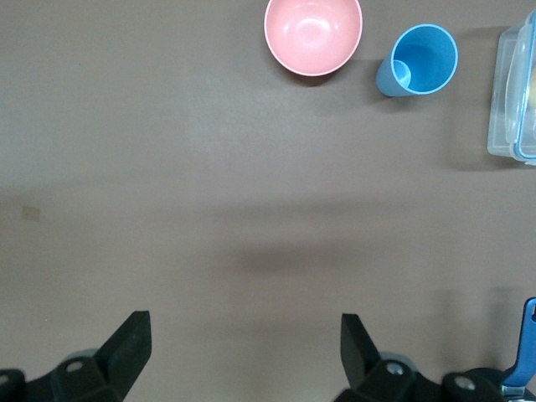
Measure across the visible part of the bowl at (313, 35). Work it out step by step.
Real size ≈ 13.2 cm
Opposite edges: (265, 38), (359, 38)
Apparent size = 359 - 265 = 94 px
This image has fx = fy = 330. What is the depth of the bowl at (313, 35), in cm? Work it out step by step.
Depth = focal length * real size / apparent size = 330 * 13.2 / 94 = 46.3 cm
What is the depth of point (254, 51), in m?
0.50
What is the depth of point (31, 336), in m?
0.58
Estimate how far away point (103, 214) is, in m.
0.54
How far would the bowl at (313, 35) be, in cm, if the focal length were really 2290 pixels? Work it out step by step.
Depth = focal length * real size / apparent size = 2290 * 13.2 / 94 = 321.6 cm
